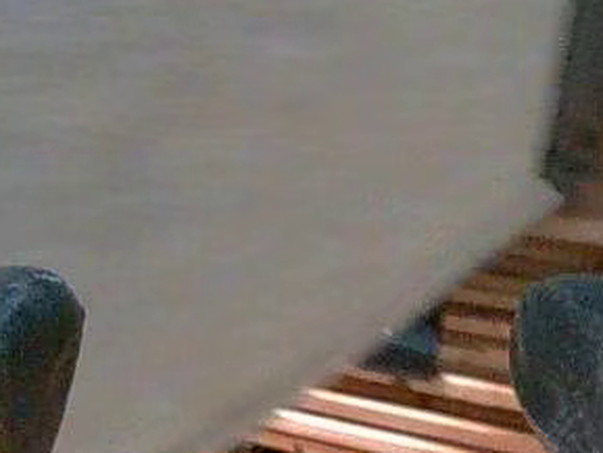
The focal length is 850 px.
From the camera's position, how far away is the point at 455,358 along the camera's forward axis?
2.039 feet

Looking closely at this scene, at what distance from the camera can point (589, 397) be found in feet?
0.290

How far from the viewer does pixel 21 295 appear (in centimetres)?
8.6

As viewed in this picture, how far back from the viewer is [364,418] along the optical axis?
2.029 feet

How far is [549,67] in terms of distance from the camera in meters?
0.383

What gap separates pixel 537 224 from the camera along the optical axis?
0.452 meters

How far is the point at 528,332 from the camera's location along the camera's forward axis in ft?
0.335

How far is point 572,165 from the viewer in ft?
1.436

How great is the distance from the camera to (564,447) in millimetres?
95
